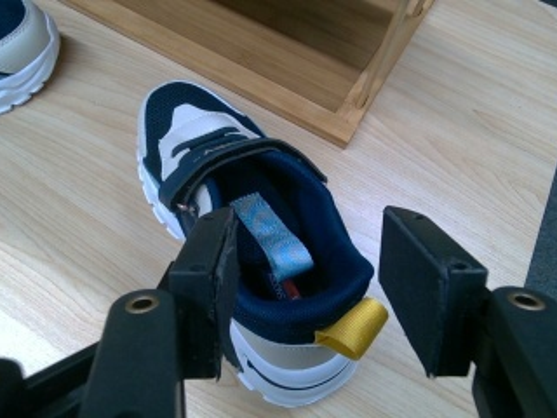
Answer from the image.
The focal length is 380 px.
the heel collar range from camera: 151 mm
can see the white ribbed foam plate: no
viewer distance to pixel (453,63): 353 mm
